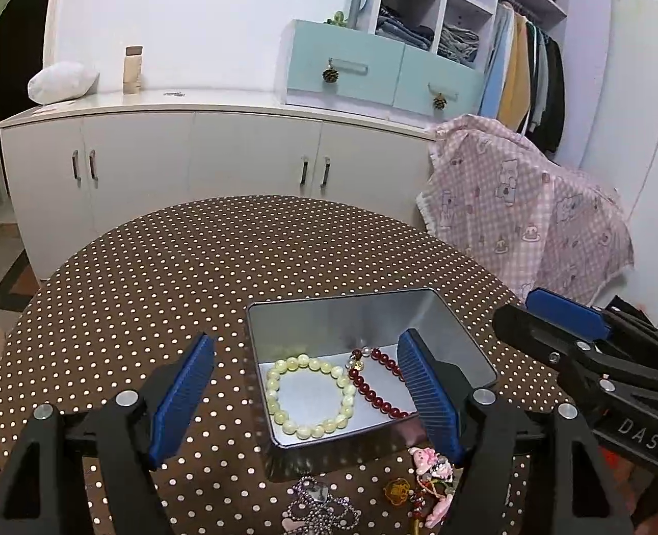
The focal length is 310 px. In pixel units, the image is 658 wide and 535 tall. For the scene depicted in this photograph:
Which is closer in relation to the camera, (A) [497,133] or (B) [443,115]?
(A) [497,133]

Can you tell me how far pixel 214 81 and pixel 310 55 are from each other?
50.1 centimetres

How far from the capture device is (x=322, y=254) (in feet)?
1.182

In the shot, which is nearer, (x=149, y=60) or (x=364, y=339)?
(x=364, y=339)

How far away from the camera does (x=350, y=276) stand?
33.8cm

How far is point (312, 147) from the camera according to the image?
2.955 feet

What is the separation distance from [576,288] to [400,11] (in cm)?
129.7

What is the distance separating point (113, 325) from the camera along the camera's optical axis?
0.213 meters

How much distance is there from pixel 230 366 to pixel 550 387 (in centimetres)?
30.5

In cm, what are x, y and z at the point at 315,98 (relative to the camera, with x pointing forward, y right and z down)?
(90.0, -3.7, -53.6)

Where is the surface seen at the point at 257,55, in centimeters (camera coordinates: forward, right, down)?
(104.2, -27.7, -85.6)

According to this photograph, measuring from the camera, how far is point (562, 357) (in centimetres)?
9.9

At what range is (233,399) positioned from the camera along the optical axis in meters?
0.196

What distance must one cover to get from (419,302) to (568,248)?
852 millimetres

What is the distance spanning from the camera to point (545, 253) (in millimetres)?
736

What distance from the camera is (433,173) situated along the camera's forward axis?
1.039 meters

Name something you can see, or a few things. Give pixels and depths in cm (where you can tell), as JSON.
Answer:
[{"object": "red bead bracelet", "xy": [375, 388]}, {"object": "yellow bead bracelet", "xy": [309, 395]}, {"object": "metal tin", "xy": [358, 313], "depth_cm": 21.9}]
